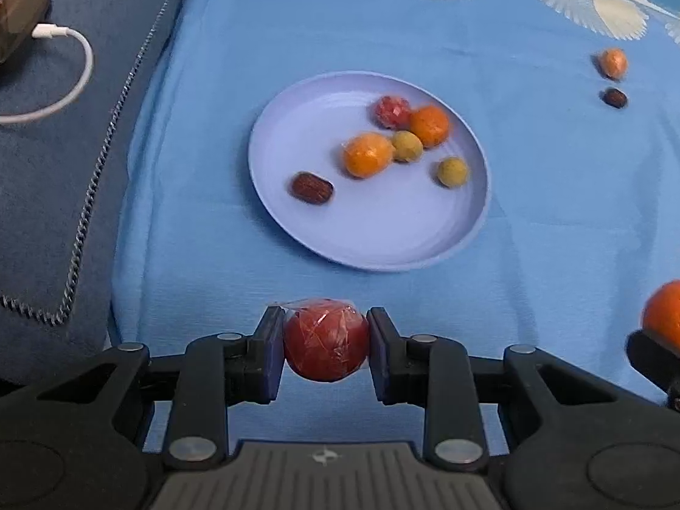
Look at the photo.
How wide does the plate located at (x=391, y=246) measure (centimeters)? approx. 19.9 centimeters
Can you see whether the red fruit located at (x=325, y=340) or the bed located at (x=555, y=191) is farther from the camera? the bed
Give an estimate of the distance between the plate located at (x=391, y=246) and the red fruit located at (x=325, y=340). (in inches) approx. 8.7 inches
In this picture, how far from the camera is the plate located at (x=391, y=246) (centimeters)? approx. 34.4 centimeters
